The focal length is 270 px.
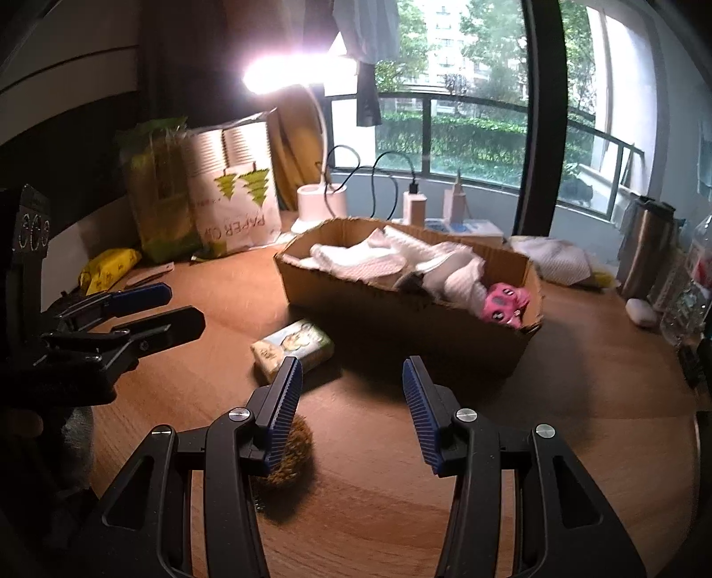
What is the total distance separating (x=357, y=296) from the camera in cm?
24.3

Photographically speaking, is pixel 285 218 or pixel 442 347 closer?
pixel 442 347

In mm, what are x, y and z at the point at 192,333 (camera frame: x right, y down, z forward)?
(-86, 23, 130)

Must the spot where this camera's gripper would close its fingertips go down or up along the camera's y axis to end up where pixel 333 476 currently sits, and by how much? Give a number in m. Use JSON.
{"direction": "down", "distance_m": 0.094}

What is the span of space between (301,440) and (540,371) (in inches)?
8.95

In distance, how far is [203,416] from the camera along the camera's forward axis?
19.6 centimetres

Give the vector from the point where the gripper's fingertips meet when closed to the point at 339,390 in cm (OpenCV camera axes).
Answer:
(-1.1, 4.9, 9.4)

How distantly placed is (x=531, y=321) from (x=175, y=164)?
0.523 metres

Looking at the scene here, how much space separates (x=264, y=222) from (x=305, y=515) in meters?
0.408

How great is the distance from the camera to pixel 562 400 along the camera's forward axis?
7.16 inches

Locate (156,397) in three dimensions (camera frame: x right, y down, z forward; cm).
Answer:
(-19.3, 10.6, 20.5)

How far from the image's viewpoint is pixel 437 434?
0.236ft

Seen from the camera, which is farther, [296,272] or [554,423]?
[296,272]

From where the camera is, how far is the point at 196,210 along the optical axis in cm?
37.9

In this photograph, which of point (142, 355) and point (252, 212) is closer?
point (142, 355)

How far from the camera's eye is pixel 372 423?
19.5 cm

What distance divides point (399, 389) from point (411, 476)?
0.258ft

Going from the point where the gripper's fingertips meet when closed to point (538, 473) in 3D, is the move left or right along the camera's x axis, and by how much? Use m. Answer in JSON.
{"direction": "right", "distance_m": 0.048}

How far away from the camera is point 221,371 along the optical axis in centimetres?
23.8

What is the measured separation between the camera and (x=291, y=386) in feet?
0.331

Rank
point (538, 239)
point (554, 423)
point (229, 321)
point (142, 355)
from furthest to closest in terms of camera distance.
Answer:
point (538, 239), point (229, 321), point (554, 423), point (142, 355)

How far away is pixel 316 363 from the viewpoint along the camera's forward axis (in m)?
0.237

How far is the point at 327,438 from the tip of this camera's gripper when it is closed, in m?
0.096

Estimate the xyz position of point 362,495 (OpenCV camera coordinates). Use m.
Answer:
(0.007, 0.139, 0.147)

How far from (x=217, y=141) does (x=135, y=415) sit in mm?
381

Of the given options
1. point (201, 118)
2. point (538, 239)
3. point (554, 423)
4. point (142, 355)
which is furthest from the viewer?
point (201, 118)

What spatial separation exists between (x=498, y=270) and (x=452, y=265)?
0.383 feet
